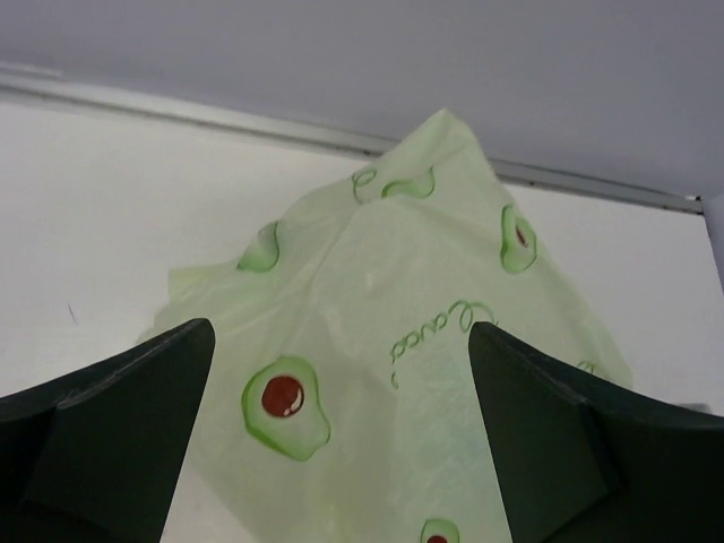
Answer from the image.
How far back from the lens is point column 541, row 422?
About 9.2 centimeters
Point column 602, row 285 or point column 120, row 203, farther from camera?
Point column 602, row 285
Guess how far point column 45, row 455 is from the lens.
About 7.0 centimeters
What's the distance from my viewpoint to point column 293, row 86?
About 44.9 centimeters
